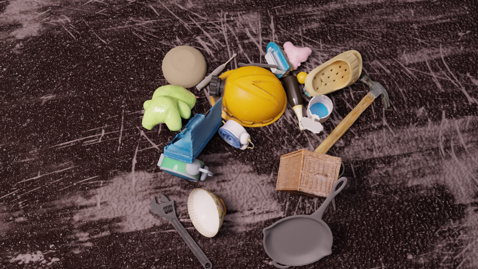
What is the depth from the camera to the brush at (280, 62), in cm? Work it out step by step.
Opposite edges: (267, 44), (287, 75)
Actual span across the line of sight ≈ 12.3 cm
Span in the image = √((287 - 267)² + (75 - 44)²) = 37 px
Focal length ≈ 340 px
Distance = focal length × actual span / span in the image = 340 × 12.3 / 37 = 113.0 cm
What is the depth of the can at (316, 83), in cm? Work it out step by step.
Opposite edges: (313, 70), (313, 96)
Actual span across the line of sight ≈ 8.7 cm
Span in the image = 96 - 70 = 26 px
Distance = focal length × actual span / span in the image = 340 × 8.7 / 26 = 113.8 cm
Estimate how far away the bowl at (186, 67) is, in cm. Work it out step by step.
Opposite edges: (161, 66), (206, 66)
Actual span across the line of sight ≈ 15.1 cm
Span in the image = 206 - 161 = 45 px
Distance = focal length × actual span / span in the image = 340 × 15.1 / 45 = 114.1 cm
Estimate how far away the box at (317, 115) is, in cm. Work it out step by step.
Opposite edges: (325, 95), (308, 130)
Actual span across the line of sight ≈ 12.1 cm
Span in the image = √((325 - 308)² + (130 - 95)²) = 39 px
Distance = focal length × actual span / span in the image = 340 × 12.1 / 39 = 105.5 cm
